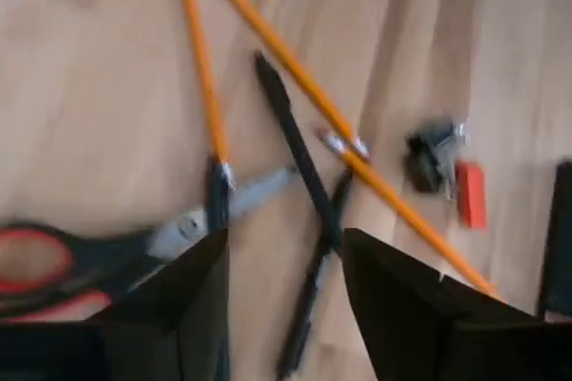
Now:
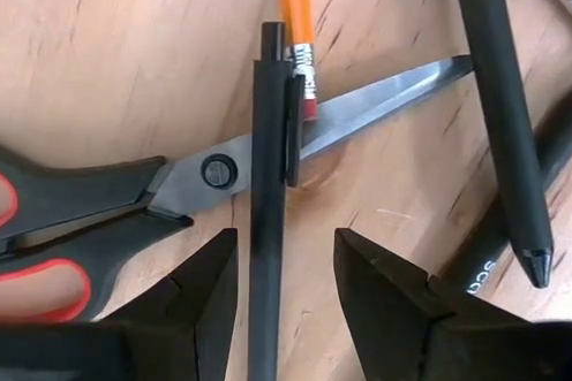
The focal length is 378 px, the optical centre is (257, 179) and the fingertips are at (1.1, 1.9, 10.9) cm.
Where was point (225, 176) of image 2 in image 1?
[190, 228]
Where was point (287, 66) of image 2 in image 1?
[220, 173]
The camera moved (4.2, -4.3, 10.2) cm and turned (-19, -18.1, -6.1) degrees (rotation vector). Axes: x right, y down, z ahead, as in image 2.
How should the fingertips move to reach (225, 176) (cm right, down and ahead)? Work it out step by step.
Match in image 1: (190, 228)
Lens distortion: small
With the camera's turn undone = (190, 228) rotated by (19, 18.1, 6.1) degrees = (313, 100)
Disparity in x = 313 - 225 = 88 px
Pixels from centre = 313 - 257 = 56 px
Depth = (focal length × move right - pixels from centre × move ahead) / disparity = (378 × 4.2 - 56 × 10.2) / 88 = (1587.6 - 571.2) / 88 = 1016.4 / 88 = 11.5 cm
Right of the camera = (x - centre x) × depth / focal length = (225 - 257) × 11.5 / 378 = -1.0 cm
Down from the camera = (y - centre y) × depth / focal length = (176 - 179) × 11.5 / 378 = -0.1 cm
Offset = (right, down, depth) - fingertips = (-1.0, -0.1, 11.5) - (1.1, 1.9, 10.9) = (-2.1, -2.0, 0.6) cm
Between the fingers? maybe
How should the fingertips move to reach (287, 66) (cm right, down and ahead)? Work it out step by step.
Match in image 1: (220, 173)
Lens distortion: small
With the camera's turn undone = (220, 173) rotated by (19, 18.1, 6.1) degrees = (352, 42)
Disparity in x = 352 - 287 = 65 px
Pixels from centre = 352 - 257 = 95 px
Depth = (focal length × move right - pixels from centre × move ahead) / disparity = (378 × 4.2 - 95 × 10.2) / 65 = (1587.6 - 969) / 65 = 618.6 / 65 = 9.5 cm
Right of the camera = (x - centre x) × depth / focal length = (287 - 257) × 9.5 / 378 = 0.8 cm
Down from the camera = (y - centre y) × depth / focal length = (66 - 179) × 9.5 / 378 = -2.8 cm
Offset = (right, down, depth) - fingertips = (0.8, -2.8, 9.5) - (1.1, 1.9, 10.9) = (-0.3, -4.7, -1.4) cm
Between the fingers? no
